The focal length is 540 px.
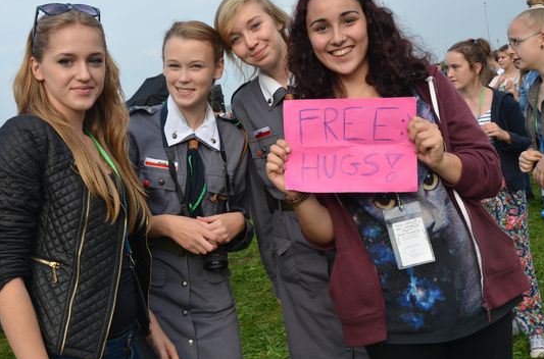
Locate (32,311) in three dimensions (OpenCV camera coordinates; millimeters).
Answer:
(-682, 376, 1522)

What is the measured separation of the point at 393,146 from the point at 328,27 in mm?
488

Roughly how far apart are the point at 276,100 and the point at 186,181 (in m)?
0.55

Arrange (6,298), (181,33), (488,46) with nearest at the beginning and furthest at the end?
(6,298)
(181,33)
(488,46)

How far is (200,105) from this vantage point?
2.45 meters

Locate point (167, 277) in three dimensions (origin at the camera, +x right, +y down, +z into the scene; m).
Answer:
(-0.45, 0.42, 2.32)

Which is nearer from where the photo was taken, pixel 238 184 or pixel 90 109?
pixel 90 109

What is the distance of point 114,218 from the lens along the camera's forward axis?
5.62 feet

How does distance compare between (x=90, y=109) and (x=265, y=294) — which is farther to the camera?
(x=265, y=294)

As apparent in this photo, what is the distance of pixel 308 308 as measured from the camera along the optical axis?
2476mm

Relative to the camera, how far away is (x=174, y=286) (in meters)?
2.31

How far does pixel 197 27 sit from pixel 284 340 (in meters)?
3.16

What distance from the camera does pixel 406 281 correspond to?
5.71ft

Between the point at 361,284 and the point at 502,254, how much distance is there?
18.5 inches

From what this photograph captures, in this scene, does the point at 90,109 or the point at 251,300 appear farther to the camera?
the point at 251,300

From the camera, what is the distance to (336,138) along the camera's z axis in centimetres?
179

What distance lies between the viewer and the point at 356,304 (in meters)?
1.77

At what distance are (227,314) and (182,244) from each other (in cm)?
43

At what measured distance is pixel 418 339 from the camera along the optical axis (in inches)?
67.7

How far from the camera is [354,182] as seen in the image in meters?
1.75

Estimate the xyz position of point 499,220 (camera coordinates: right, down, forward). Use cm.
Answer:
(169, 31, 411)

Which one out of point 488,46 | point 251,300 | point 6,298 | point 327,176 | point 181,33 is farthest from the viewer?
point 251,300

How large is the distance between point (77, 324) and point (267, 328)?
367 cm
